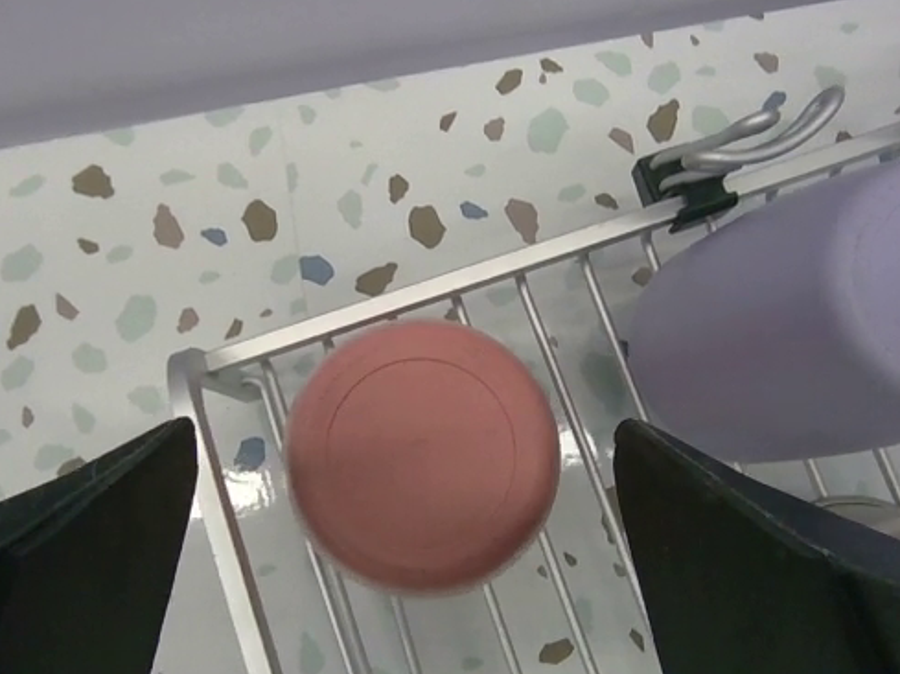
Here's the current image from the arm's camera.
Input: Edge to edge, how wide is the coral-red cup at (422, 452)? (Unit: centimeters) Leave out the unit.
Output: 5
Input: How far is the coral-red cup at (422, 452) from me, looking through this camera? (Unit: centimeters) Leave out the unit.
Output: 14
